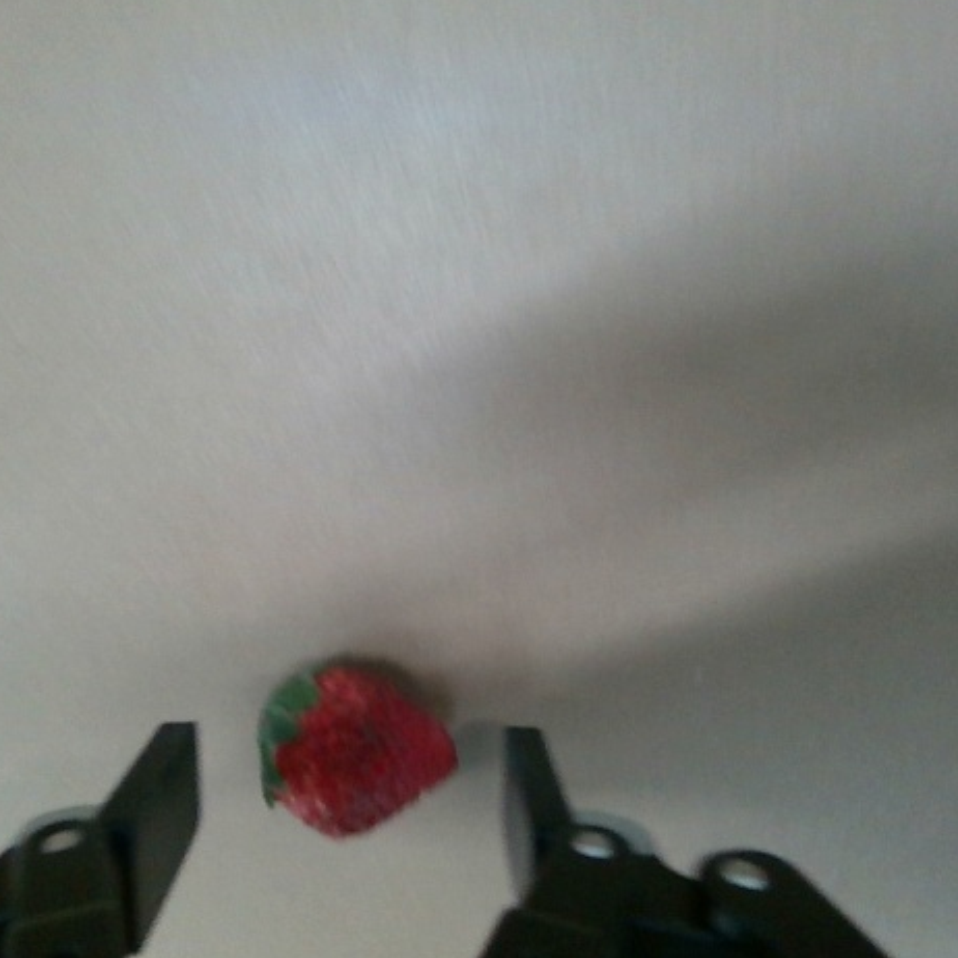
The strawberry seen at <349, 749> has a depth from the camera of 6 inches.
